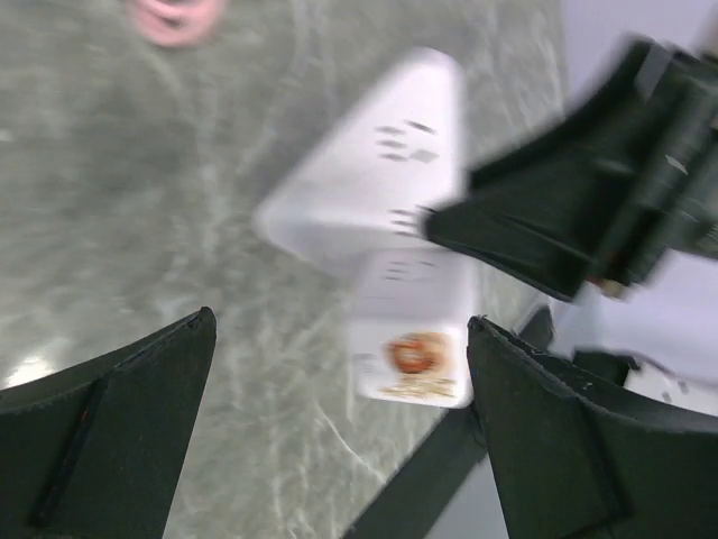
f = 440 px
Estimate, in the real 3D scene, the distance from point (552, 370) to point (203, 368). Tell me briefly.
A string stretched from point (552, 370) to point (203, 368) would measure 0.103 metres.
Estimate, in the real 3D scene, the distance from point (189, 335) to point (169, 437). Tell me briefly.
A string stretched from point (189, 335) to point (169, 437) would measure 0.028 metres.
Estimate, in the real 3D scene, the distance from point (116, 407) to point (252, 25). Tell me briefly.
A string stretched from point (116, 407) to point (252, 25) would measure 0.272 metres.
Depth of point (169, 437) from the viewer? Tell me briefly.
The z-distance from the camera to point (169, 437) is 0.116 metres.
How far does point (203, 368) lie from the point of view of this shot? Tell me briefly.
The depth of point (203, 368) is 0.141 metres.
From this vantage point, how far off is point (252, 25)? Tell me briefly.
Point (252, 25) appears at a camera distance of 0.285 metres.
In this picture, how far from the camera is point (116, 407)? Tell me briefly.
The camera is separated from point (116, 407) by 0.091 metres.
